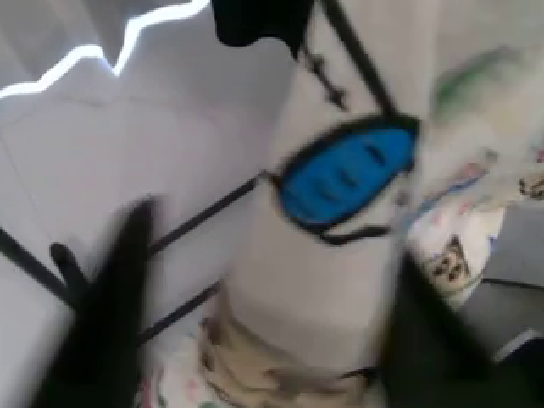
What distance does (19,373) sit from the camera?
0.990 meters

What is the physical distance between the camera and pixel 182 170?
1.195 meters

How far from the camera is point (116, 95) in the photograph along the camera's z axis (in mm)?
1293

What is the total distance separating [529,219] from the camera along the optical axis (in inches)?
43.88

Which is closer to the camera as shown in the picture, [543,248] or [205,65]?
[543,248]

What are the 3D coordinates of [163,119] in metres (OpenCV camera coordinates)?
(-0.251, -0.196, 1.259)

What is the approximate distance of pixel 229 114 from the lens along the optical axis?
1259 millimetres

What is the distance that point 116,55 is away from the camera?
1347 millimetres

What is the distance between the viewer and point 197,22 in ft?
4.555

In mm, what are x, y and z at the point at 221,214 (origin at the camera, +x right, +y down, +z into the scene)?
(-107, 21, 1142)

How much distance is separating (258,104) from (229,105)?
6.6cm

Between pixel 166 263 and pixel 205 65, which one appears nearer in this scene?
pixel 166 263

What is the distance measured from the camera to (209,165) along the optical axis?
1199mm

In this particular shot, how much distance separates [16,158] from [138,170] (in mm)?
300

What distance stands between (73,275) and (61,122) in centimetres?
40.6

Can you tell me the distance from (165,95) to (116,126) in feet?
0.449

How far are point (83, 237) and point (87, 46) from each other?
1.694ft

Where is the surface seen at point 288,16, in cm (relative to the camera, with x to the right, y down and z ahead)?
(2.2, -27.3, 81.8)

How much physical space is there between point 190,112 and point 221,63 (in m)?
0.155

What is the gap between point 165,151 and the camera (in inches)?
47.95
